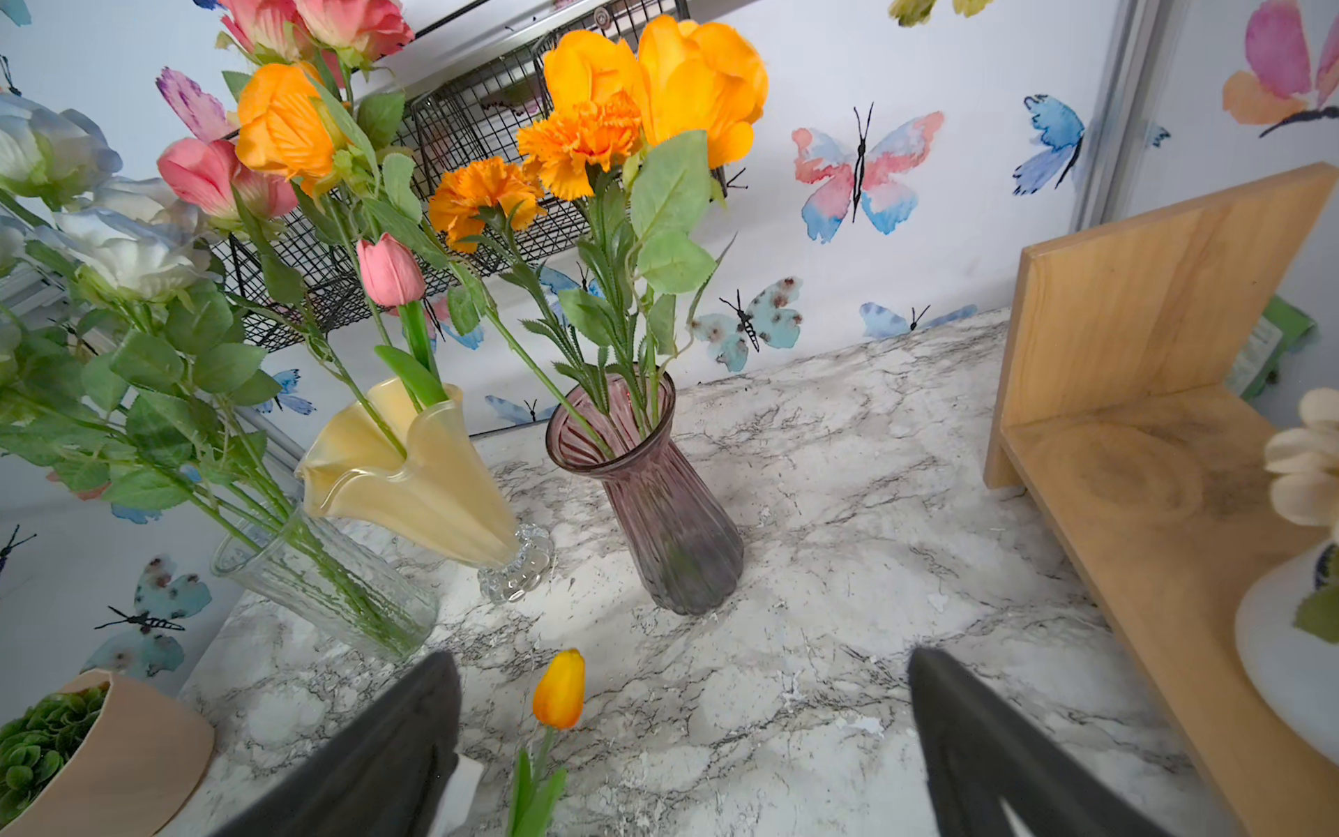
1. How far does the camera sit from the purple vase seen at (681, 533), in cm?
37.5 cm.
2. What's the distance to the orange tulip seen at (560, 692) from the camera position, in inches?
I'd estimate 14.9 in.
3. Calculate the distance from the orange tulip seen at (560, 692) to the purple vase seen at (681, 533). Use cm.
roughly 15.7 cm
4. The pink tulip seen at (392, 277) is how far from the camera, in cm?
Around 31.7 cm.
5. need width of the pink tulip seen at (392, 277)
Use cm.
About 3.7 cm.
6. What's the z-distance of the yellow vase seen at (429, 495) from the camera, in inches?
15.0 in, roughly.
